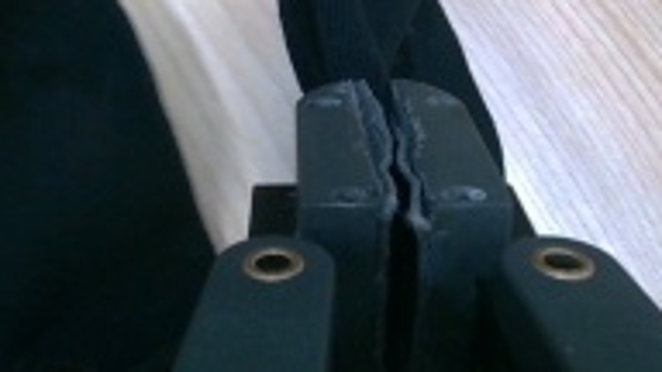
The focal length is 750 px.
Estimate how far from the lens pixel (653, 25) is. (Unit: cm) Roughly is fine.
approx. 18 centimetres
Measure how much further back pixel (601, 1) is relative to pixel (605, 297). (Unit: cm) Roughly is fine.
approx. 12 centimetres
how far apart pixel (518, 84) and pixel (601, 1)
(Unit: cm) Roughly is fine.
approx. 3 centimetres
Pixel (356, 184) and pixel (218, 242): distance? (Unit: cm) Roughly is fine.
approx. 10 centimetres
